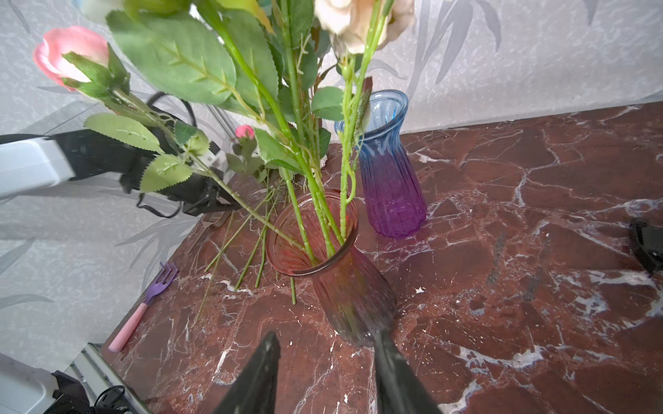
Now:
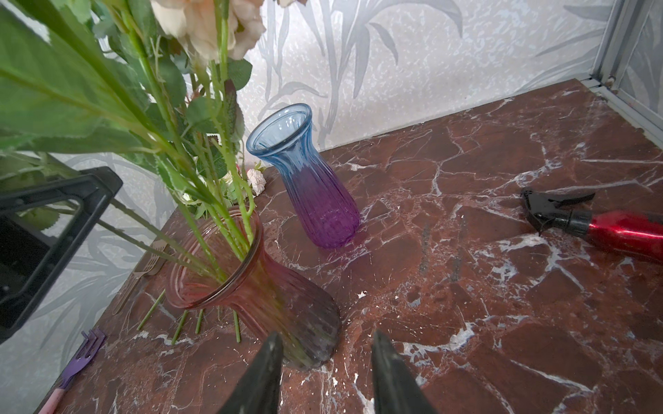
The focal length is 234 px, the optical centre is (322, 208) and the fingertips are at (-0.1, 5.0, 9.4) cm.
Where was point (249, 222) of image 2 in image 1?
[346, 208]
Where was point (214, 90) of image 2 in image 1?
[347, 81]
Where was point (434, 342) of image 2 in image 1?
[495, 354]
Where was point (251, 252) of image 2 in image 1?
[348, 242]
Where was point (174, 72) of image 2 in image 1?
[313, 66]
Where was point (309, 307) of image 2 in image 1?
[375, 292]
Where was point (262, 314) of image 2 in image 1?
[339, 291]
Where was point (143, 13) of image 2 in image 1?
[304, 9]
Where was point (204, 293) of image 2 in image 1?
[295, 263]
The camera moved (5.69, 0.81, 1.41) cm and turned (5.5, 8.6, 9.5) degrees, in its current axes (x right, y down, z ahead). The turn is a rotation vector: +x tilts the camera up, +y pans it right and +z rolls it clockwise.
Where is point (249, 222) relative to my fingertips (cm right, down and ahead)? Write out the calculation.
Match in image 1: (346, 208)
Lens distortion: small
Corrected for the turn = (346, 208) rotated by (-5.5, -8.6, -9.5) degrees = (312, 229)
Parallax in x = 312 - 249 = 63 px
Pixels from centre = 312 - 322 = -10 px
Depth = (focal length × move right - pixels from centre × move ahead) / parallax = (234 × 5.69 - (-10) × 1.41) / 63 = (1331.46 - (-14.1)) / 63 = 1345.56 / 63 = 21.4 cm
Right of the camera ≈ -6.6 cm
Down from the camera ≈ 1.1 cm
Offset = (right, down, depth) - fingertips = (-6.6, 1.1, 21.4) - (-0.1, 5.0, 9.4) = (-6.5, -3.9, 12.0) cm
Would the fingertips close on that exact spot? no
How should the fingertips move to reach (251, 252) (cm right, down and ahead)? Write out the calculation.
Match in image 1: (348, 242)
Lens distortion: small
Corrected for the turn = (348, 242) rotated by (-5.5, -8.6, -9.5) degrees = (320, 263)
Parallax in x = 320 - 251 = 69 px
Pixels from centre = 320 - 322 = -2 px
Depth = (focal length × move right - pixels from centre × move ahead) / parallax = (234 × 5.69 - (-2) × 1.41) / 69 = (1331.46 - (-2.82)) / 69 = 1334.28 / 69 = 19.3 cm
Right of the camera ≈ -5.9 cm
Down from the camera ≈ 3.4 cm
Offset = (right, down, depth) - fingertips = (-5.9, 3.4, 19.3) - (-0.1, 5.0, 9.4) = (-5.8, -1.6, 9.9) cm
Would the fingertips close on that exact spot? no
